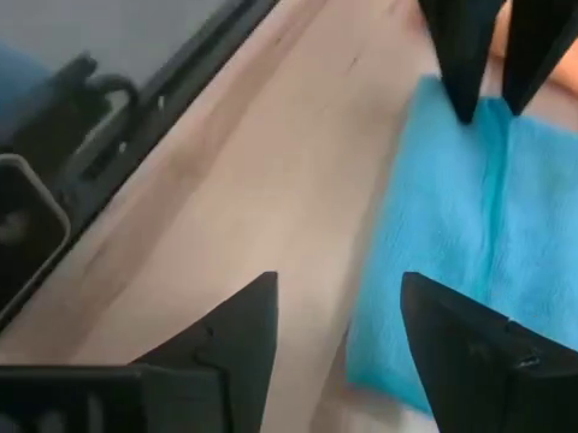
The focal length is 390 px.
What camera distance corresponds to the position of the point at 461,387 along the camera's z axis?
2.88 inches

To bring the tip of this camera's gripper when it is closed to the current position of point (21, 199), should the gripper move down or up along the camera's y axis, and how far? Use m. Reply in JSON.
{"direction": "up", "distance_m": 0.023}

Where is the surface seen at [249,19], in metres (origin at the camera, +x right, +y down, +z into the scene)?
(-0.021, -0.108, 0.215)

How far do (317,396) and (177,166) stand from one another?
0.103 m

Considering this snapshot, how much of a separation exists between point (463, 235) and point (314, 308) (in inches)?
2.99

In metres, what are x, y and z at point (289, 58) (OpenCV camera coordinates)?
(0.001, -0.083, 0.206)

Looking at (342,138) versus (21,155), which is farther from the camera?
(342,138)

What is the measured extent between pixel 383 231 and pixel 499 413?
0.105 meters

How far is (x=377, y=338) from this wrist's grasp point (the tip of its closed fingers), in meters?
0.042

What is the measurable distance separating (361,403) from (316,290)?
0.138 feet

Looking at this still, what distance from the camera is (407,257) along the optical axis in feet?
0.516

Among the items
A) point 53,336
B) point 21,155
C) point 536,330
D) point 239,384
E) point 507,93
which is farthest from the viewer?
point 507,93

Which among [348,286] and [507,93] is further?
[507,93]

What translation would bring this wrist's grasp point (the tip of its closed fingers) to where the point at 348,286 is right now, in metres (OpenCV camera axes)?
(0.008, 0.009, 0.043)

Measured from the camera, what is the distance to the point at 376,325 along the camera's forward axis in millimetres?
141

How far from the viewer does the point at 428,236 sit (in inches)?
6.50

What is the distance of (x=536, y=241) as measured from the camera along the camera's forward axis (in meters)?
0.175

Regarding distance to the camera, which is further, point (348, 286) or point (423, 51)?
point (423, 51)

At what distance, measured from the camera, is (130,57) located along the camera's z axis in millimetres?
185

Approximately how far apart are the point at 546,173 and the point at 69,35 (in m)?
0.244

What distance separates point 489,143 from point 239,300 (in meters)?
0.168

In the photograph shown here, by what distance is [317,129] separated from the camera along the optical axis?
187 millimetres

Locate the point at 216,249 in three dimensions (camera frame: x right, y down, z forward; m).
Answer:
(-0.027, 0.012, 0.149)

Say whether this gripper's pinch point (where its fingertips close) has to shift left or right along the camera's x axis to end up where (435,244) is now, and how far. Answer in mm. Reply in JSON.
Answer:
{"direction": "right", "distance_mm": 47}

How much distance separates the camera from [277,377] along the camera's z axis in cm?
13.1

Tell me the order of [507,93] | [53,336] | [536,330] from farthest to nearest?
1. [507,93]
2. [536,330]
3. [53,336]

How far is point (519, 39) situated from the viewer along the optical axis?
7.35 inches
